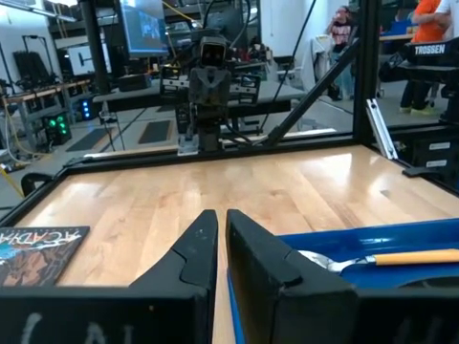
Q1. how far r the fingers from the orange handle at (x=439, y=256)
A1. 0.356 m.

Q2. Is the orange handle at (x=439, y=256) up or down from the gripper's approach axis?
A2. Down.

